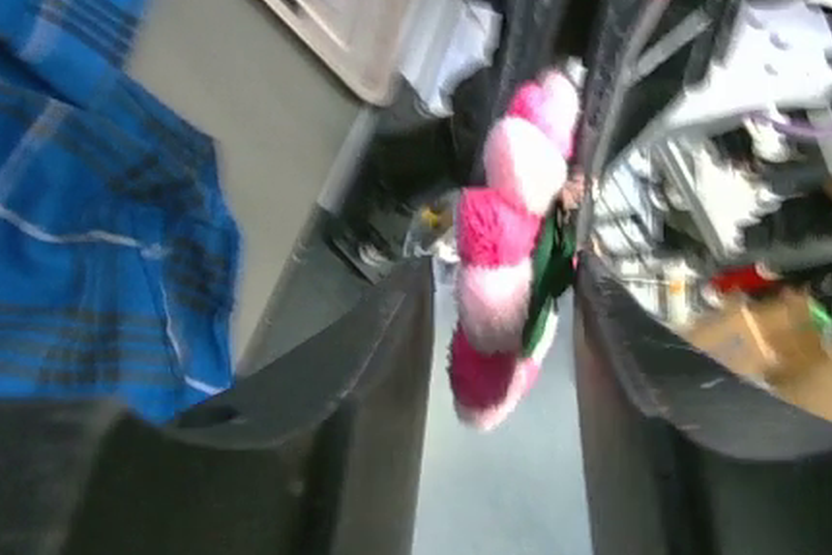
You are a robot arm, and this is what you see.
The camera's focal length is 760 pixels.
| fingertips → the brooch at (504, 240) | 3.1 cm. |
